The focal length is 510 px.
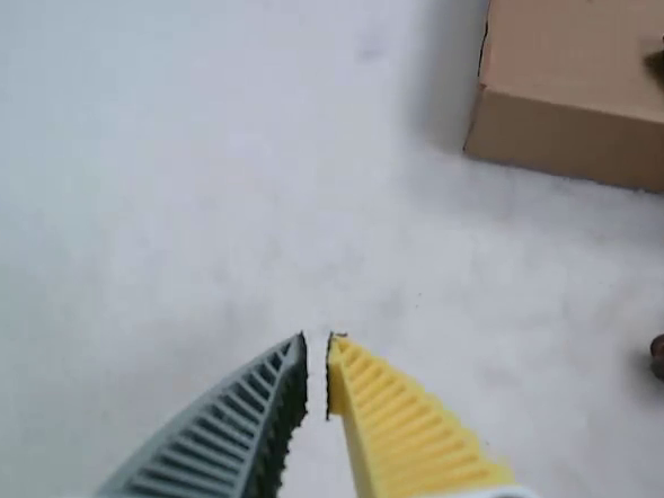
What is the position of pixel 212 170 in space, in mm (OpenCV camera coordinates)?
(-51, -33, 216)

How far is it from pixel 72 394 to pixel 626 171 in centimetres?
22.3

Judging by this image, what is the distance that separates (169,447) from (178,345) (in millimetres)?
99

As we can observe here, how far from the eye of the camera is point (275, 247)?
20.0 cm

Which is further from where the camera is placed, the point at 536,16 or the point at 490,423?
the point at 536,16

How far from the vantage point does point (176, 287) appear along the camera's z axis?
0.635ft

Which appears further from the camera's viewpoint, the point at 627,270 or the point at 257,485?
the point at 627,270

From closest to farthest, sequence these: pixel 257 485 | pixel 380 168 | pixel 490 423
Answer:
pixel 257 485
pixel 490 423
pixel 380 168

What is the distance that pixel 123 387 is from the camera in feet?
0.582

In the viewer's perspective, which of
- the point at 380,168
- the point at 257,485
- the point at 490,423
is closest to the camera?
the point at 257,485

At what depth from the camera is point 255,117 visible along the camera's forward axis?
8.96 inches

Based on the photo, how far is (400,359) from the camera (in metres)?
0.180

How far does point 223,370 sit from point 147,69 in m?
0.149

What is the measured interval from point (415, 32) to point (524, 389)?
6.70 inches

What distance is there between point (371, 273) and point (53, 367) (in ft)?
0.389

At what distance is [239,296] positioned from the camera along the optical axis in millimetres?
191

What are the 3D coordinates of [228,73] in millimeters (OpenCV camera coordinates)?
(-48, -82, 238)

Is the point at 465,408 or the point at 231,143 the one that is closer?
the point at 465,408

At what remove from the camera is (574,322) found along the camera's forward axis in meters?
0.185

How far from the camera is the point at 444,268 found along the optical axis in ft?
0.640

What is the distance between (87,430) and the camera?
0.562ft

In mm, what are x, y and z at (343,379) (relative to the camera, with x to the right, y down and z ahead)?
(3, 29, 113)

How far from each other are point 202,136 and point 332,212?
0.225ft
